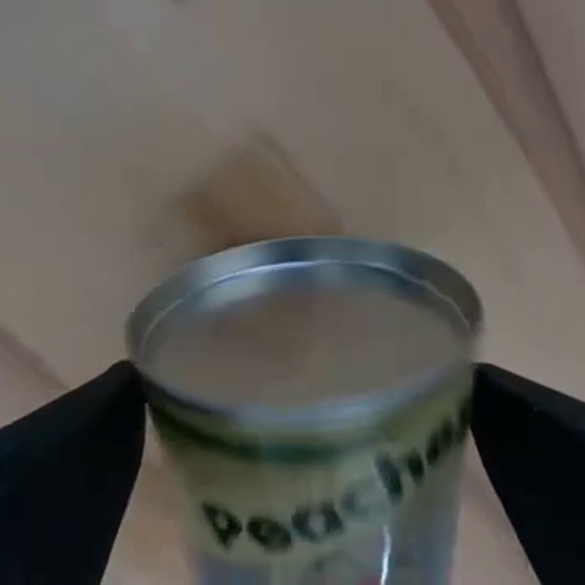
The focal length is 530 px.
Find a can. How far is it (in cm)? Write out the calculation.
Position in the image: (303, 338)
Endpoints: (151, 411), (468, 411)
Apparent size = 468 − 151 = 317 px
Actual size ≈ 5.8 cm
Depth = focal length × actual size ÷ apparent size = 530 × 5.8 ÷ 317 = 9.7 cm
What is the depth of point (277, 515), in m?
0.088
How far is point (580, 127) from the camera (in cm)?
11.5
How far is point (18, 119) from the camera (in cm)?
11.8
